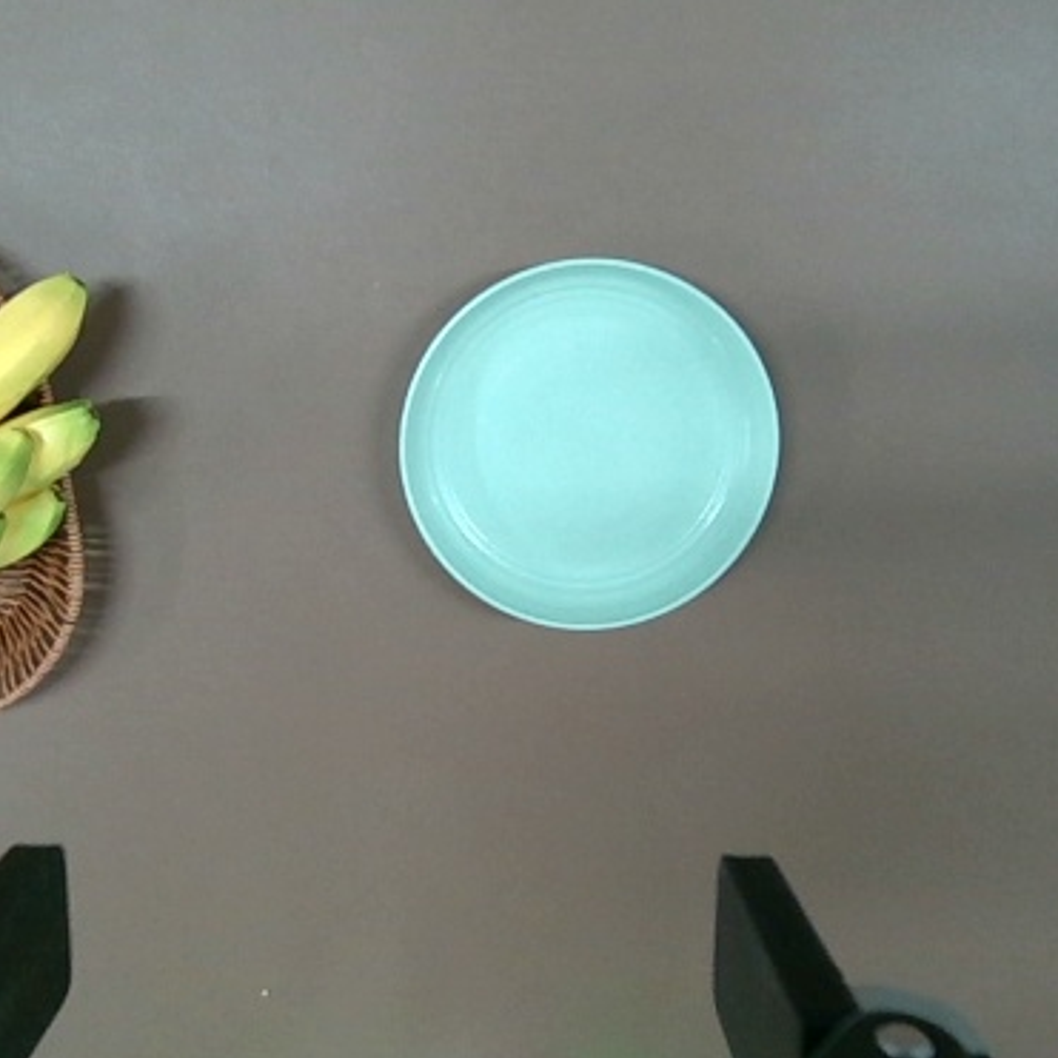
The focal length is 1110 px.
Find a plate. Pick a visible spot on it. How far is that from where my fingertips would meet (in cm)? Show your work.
Where the fingertips would meet: at (393, 917), depth ≈ 16.4 cm
Plate: at (588, 414), depth ≈ 59.9 cm
Forward = object depth - fingertip depth = 59.9 - 16.4 = 43.5 cm
Right of the fingertips ≈ 7.9 cm
Down from the fingertips ≈ -10.8 cm
Total distance = √(forward² + right² + down²) = √(43.5² + 7.9² + (-10.8)²) = 45.5 cm
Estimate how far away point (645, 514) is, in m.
0.61
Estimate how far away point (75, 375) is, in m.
0.60
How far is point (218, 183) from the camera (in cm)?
57.7
